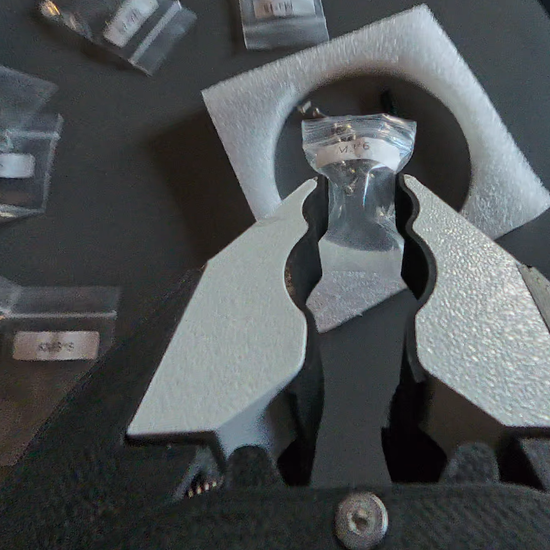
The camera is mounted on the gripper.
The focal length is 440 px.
<question>What is the true 3D distance from the point at (431, 251) to the point at (175, 50)? Round it.</question>
<answer>about 7 in</answer>
<question>What is the true 3D distance from the point at (65, 166) to the point at (379, 158)? Round it.</question>
<answer>about 6 in</answer>
<question>What is the true 3D distance from the point at (347, 129) to the point at (312, 70)? Round it.</question>
<answer>about 3 in</answer>
<question>Assess if the point at (347, 129) is at a larger distance from the camera than the point at (175, 50). Write 1 for yes and 0 for no.</question>
<answer>0</answer>
<question>How far is the point at (379, 158) from me, looking through this camera? Round it.</question>
<answer>about 5 in</answer>
<question>farther from camera: the point at (312, 70) than the point at (187, 364)? Write 1 for yes and 0 for no.</question>
<answer>1</answer>
<question>Camera-wise, the point at (65, 166) or the point at (431, 251), which is closer?</question>
<answer>the point at (431, 251)</answer>
